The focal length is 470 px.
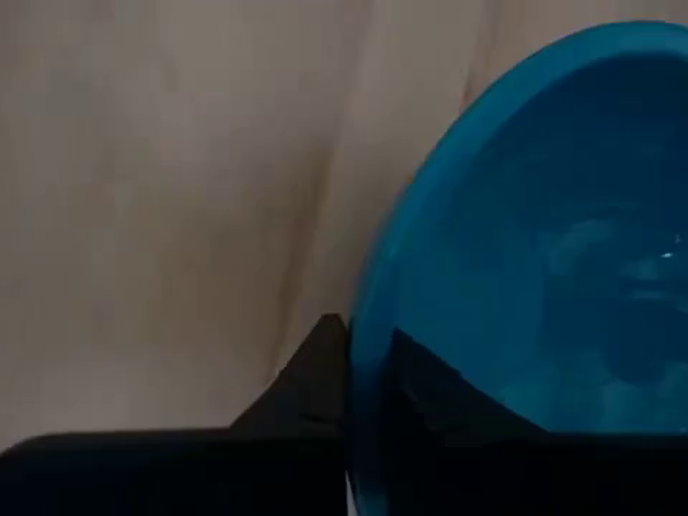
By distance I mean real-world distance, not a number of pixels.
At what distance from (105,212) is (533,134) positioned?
0.121m

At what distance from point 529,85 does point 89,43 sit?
120mm

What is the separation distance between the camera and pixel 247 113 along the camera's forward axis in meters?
0.152

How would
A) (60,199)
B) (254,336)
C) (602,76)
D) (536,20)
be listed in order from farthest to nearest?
(536,20) → (254,336) → (60,199) → (602,76)

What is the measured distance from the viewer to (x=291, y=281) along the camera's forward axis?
163 mm

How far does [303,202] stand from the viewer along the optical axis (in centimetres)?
16.3

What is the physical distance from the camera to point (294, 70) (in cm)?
15.7

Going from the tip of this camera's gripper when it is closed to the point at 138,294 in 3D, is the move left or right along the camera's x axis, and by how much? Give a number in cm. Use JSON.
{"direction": "left", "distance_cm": 7.0}

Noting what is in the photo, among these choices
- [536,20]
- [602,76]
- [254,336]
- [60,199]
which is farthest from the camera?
[536,20]

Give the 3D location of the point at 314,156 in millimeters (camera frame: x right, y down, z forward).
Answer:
(-11, -35, 163)

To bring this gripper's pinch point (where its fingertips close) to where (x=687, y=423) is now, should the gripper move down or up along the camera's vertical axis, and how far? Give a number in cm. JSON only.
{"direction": "down", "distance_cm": 3.2}

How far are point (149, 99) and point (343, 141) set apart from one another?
2.59 inches

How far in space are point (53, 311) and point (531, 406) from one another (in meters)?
0.144

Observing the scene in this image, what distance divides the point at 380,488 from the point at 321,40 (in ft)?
0.461

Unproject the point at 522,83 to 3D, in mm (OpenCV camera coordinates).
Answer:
(35, -34, 92)

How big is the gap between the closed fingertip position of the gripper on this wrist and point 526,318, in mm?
56

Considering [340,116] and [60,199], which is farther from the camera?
[340,116]

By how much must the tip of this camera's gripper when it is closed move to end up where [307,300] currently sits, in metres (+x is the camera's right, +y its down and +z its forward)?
(-0.019, -0.005, 0.057)

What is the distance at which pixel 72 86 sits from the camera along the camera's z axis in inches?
5.11

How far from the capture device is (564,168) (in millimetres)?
127

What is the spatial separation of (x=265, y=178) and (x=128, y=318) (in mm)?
63

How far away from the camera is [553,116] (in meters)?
0.116

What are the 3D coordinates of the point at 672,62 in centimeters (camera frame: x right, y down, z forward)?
(7.4, -4.4, 10.6)

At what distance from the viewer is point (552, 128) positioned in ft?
0.387

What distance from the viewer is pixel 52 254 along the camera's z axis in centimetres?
13.1

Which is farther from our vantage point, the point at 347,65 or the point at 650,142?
the point at 347,65

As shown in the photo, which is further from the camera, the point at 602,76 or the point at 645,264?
the point at 645,264
